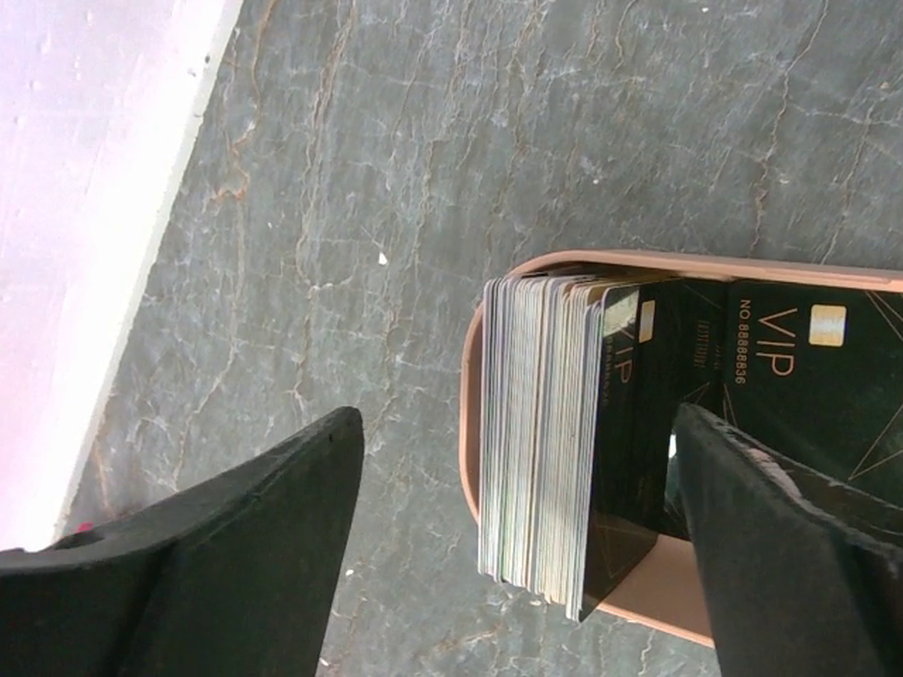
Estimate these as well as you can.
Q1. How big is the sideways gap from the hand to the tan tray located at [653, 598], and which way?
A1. 3.9 centimetres to the right

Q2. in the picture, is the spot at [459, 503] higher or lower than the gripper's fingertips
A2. lower

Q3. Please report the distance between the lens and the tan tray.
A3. ~17.5 centimetres

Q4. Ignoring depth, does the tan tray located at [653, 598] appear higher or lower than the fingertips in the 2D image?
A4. lower

